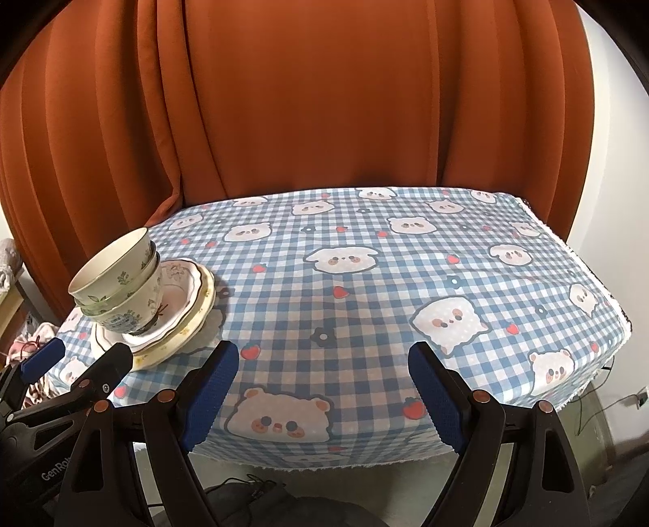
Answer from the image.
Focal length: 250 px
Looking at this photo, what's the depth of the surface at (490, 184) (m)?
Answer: Around 0.631 m.
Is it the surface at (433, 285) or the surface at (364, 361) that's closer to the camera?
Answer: The surface at (364, 361) sits closer.
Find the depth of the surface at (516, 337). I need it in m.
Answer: The camera is 0.250 m from the surface at (516, 337).
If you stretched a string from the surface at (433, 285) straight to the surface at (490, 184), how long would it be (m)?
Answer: Roughly 0.569 m in a straight line.
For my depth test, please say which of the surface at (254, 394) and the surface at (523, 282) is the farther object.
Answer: The surface at (523, 282) lies farther out.
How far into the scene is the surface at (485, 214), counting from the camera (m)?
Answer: Maybe 0.537 m.
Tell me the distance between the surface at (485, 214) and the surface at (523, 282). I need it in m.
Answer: They're about 0.289 m apart.
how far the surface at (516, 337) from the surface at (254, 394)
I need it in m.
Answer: Straight line: 0.330 m.
